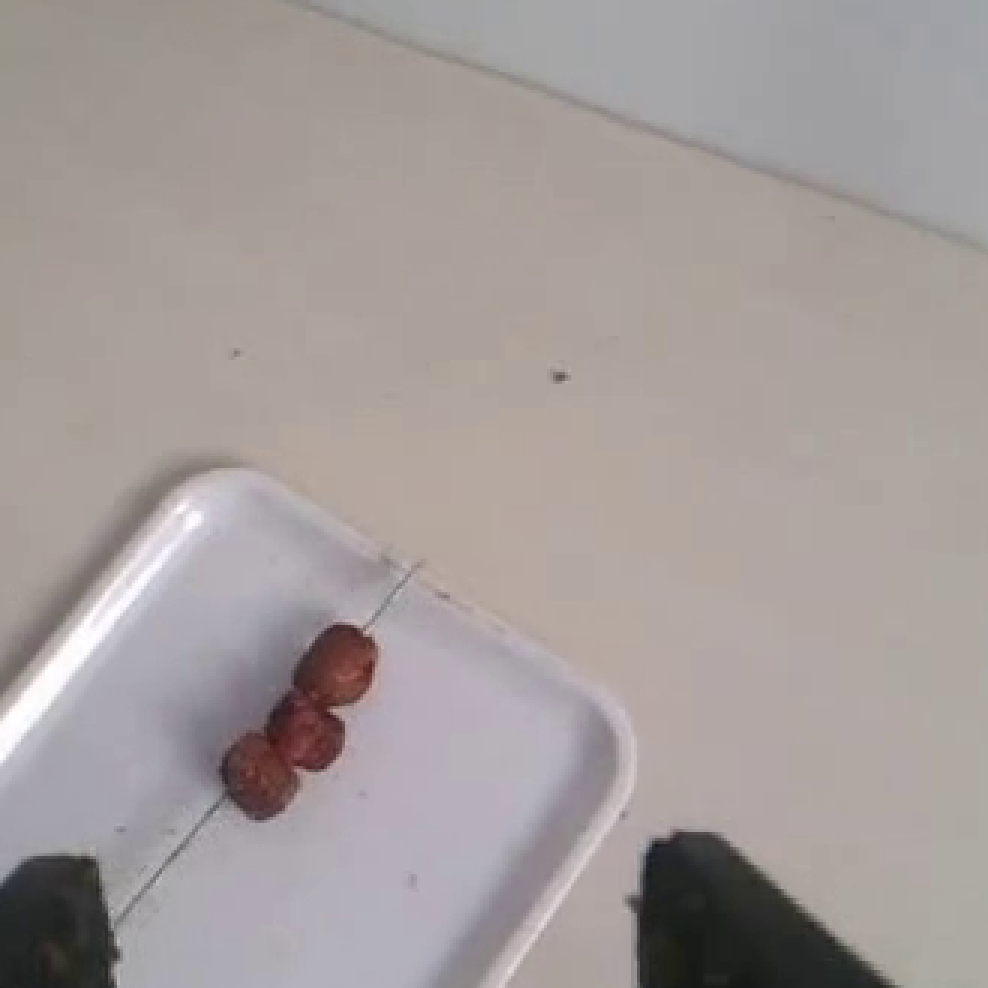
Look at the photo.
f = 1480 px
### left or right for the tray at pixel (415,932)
right

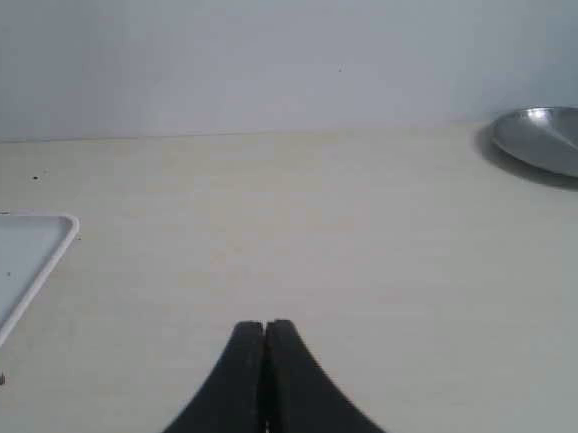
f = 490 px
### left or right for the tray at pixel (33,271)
left

